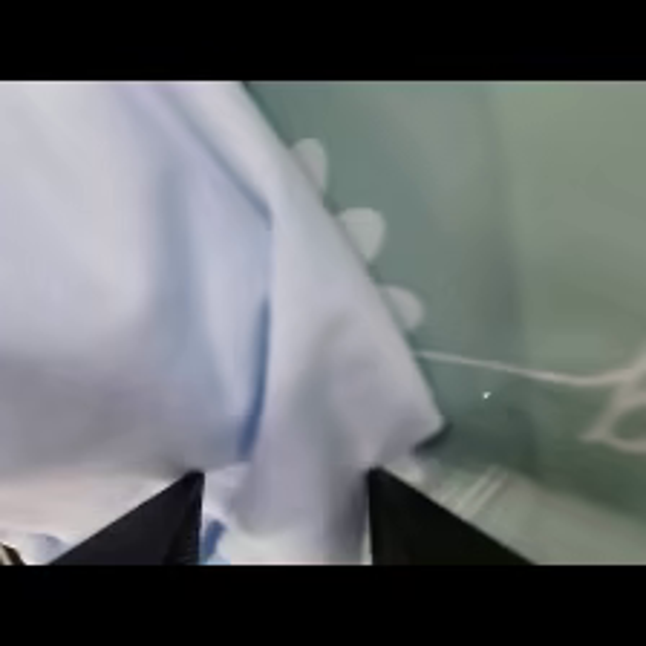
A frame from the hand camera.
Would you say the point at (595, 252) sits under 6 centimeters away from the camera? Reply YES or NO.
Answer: NO
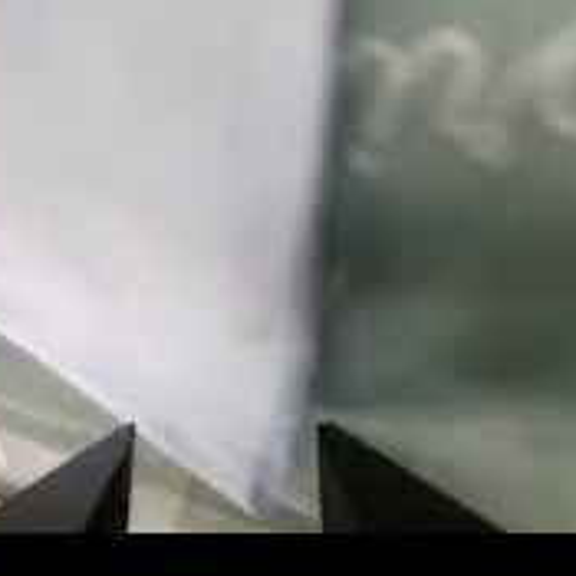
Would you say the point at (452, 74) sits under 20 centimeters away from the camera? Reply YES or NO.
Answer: YES
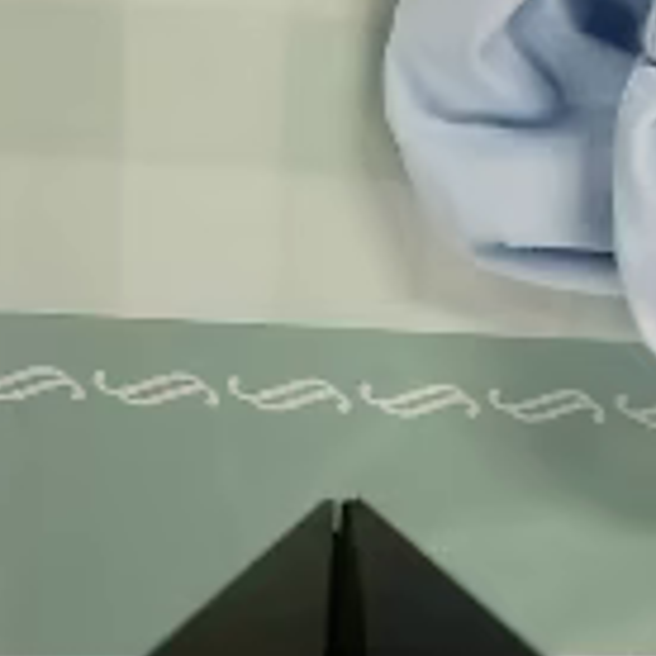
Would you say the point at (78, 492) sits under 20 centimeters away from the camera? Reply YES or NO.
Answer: NO
